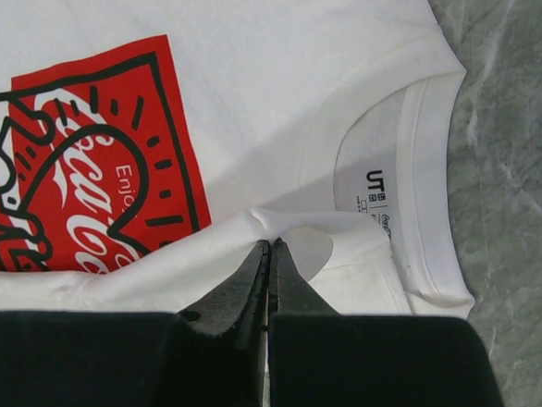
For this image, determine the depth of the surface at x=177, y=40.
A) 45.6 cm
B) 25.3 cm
B
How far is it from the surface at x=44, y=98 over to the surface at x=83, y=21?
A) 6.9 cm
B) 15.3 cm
A
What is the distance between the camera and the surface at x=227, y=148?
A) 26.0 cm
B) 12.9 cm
A
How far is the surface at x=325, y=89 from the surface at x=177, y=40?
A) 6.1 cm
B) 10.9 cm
B
